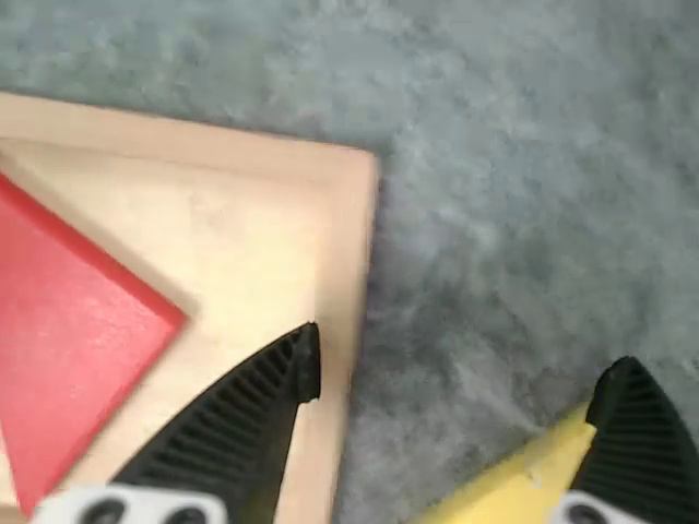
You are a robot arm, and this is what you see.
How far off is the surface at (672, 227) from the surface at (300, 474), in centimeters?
11.6 cm
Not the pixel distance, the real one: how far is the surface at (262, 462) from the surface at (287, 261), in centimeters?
5.4 cm
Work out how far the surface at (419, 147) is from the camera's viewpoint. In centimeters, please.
12.5 cm
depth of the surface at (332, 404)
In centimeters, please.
12.4 cm
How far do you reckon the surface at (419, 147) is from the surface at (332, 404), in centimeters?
6.9 cm
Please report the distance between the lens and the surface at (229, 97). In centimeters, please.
12.0 cm
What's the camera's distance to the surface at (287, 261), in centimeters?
12.6 cm
